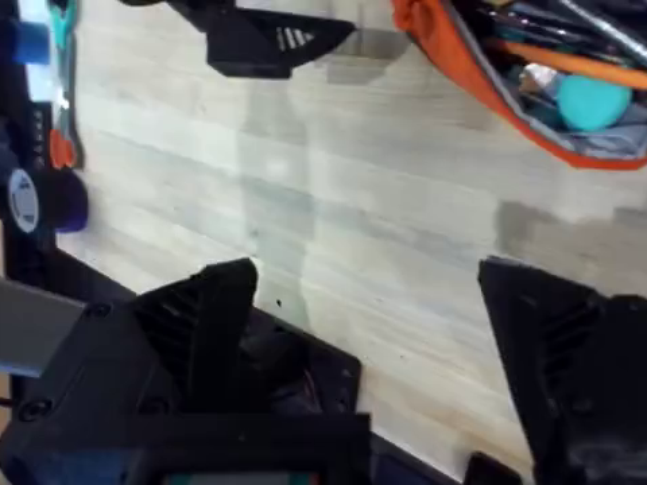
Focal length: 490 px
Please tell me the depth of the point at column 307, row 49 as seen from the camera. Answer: About 35 cm
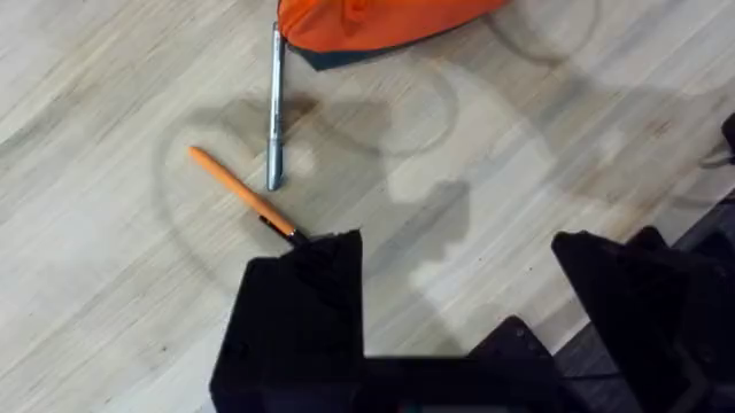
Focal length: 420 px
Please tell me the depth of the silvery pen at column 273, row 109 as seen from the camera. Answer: About 36 cm
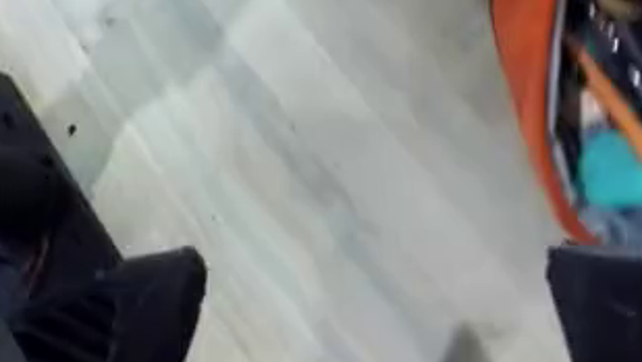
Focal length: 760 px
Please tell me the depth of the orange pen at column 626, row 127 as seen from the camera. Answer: About 37 cm
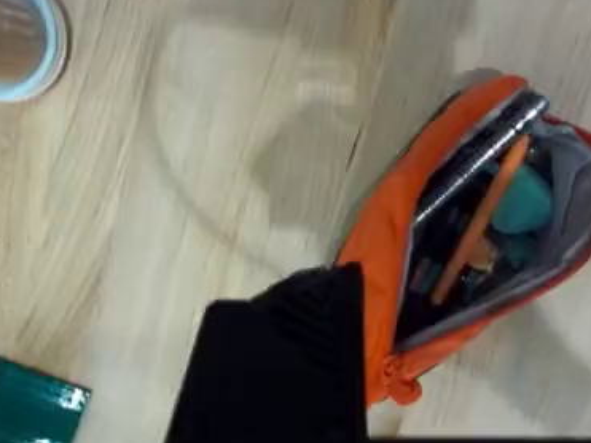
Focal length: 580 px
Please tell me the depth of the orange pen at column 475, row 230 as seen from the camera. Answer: About 33 cm
